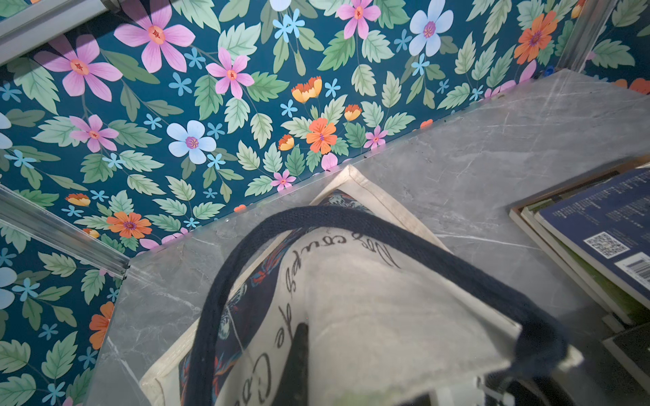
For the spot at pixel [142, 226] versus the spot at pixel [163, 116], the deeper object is the spot at pixel [142, 226].
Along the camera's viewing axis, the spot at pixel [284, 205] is twenty-one inches out.
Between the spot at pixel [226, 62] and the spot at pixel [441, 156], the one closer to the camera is the spot at pixel [226, 62].
